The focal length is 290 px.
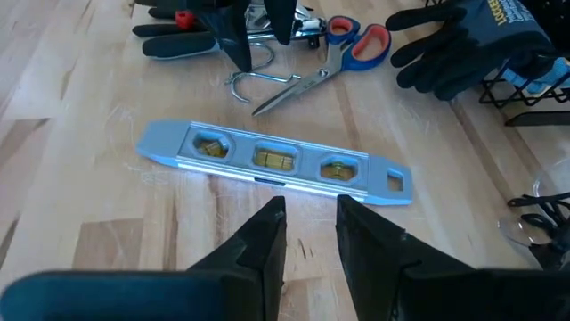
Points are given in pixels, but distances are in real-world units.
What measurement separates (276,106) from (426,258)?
23.6 cm

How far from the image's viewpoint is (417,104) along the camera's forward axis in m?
0.30

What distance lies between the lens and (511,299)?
0.117ft

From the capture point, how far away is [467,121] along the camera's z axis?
28.9 cm

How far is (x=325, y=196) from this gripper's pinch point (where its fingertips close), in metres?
0.13

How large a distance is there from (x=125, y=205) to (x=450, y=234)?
0.25 meters

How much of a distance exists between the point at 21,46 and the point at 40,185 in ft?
0.59

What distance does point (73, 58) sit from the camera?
0.30m

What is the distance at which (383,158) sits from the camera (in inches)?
9.57

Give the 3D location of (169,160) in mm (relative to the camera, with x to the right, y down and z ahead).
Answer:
(-92, 2, 231)

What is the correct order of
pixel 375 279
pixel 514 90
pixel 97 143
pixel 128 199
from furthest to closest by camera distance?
pixel 514 90
pixel 97 143
pixel 128 199
pixel 375 279

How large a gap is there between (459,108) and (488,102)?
3.3cm

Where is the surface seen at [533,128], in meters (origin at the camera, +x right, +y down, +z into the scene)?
(0.253, -0.030, 0.290)

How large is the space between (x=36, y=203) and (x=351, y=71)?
1.009 ft

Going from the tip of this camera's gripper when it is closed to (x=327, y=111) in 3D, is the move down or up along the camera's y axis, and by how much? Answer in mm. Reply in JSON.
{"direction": "up", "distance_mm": 64}

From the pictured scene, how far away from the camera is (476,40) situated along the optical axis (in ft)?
0.79

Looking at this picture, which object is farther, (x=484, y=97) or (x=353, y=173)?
(x=484, y=97)

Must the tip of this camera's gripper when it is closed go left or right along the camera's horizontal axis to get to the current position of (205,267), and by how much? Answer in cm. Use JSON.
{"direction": "left", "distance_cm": 2.6}

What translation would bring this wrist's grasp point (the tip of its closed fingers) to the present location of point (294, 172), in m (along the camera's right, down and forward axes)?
(-0.002, -0.007, 0.119)

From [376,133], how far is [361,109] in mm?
31

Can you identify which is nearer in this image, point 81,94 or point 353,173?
point 353,173

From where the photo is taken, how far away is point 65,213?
21.3 centimetres

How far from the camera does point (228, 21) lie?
8.31 inches

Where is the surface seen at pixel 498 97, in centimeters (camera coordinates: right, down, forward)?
(22.6, -6.4, 30.0)

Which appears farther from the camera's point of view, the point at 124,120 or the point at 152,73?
the point at 152,73

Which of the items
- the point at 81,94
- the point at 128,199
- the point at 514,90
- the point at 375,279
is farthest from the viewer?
the point at 514,90

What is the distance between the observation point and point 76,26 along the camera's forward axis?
0.32 meters
